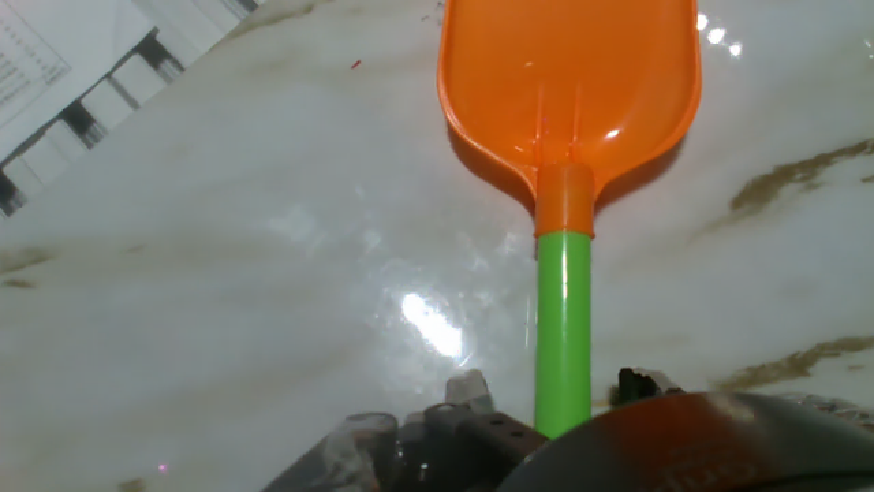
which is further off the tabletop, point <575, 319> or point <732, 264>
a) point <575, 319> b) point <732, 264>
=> a
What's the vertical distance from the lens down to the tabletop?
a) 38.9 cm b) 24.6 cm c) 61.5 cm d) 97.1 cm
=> b
